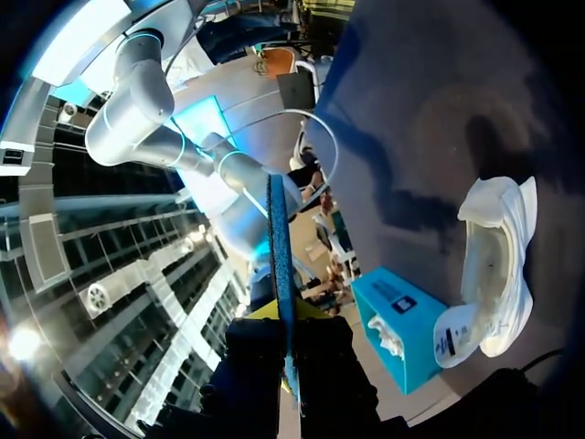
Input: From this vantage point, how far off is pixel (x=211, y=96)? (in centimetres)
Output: 136.6 cm
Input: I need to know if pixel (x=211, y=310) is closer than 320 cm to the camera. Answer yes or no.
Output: no
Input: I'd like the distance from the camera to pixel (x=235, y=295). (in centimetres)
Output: 691.6 cm
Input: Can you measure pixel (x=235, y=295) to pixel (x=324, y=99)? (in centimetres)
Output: 749.0 cm
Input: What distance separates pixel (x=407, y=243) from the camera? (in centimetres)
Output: 43.4 cm
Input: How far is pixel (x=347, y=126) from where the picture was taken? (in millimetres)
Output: 482 mm
